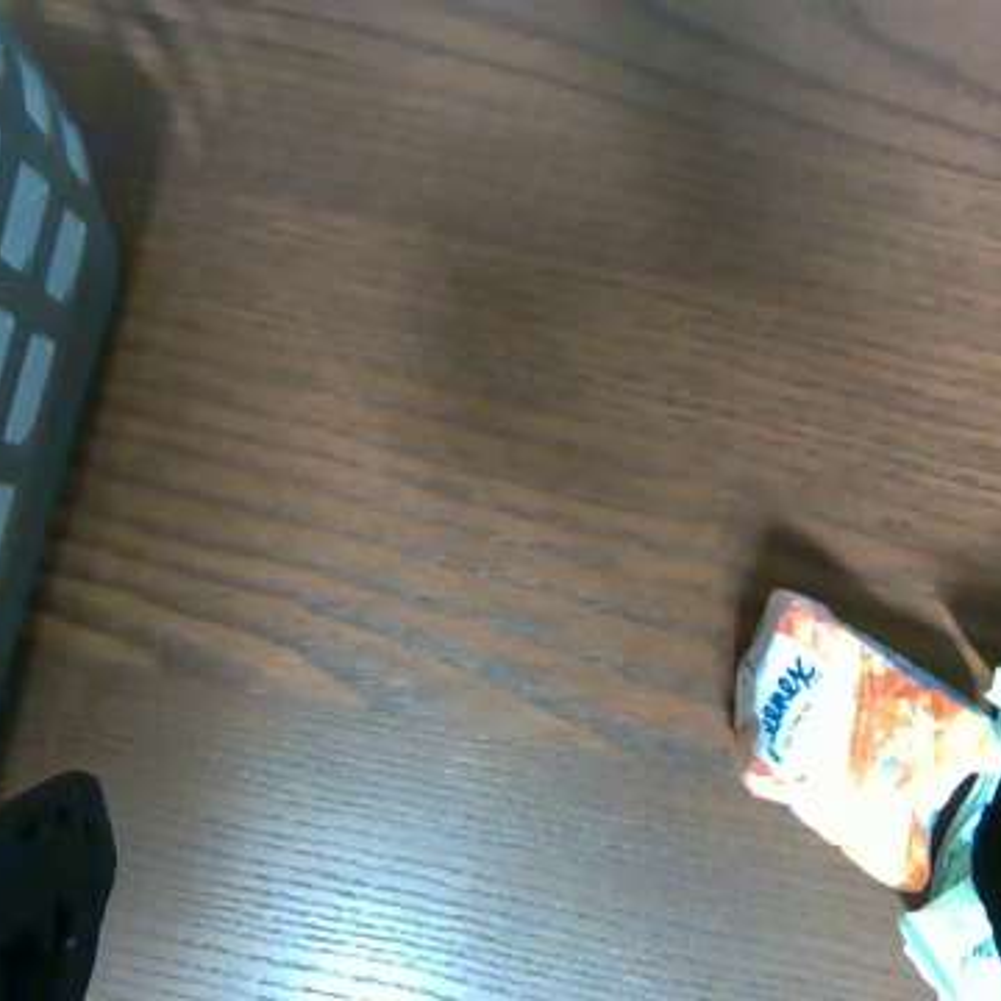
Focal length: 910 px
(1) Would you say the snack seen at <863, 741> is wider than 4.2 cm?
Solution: yes
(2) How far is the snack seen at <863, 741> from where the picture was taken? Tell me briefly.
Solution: Somewhere near 21.9 cm.
